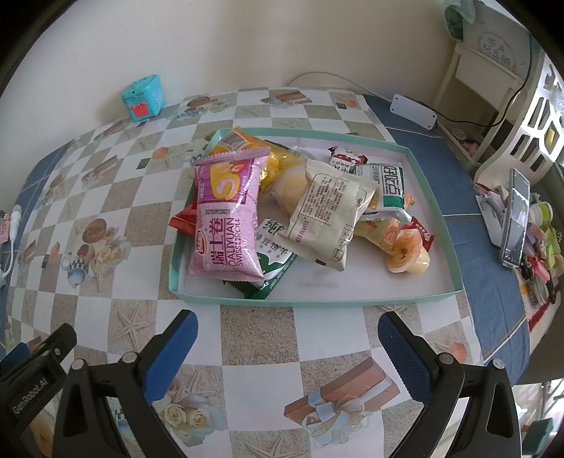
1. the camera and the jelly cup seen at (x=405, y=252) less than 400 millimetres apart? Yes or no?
yes
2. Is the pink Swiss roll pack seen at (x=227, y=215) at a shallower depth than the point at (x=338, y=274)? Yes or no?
yes
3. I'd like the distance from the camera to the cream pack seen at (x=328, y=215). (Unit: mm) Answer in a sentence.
The distance between the lens and the cream pack seen at (x=328, y=215) is 172 millimetres.
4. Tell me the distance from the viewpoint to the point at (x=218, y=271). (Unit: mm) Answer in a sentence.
The point at (x=218, y=271) sits 159 millimetres from the camera.
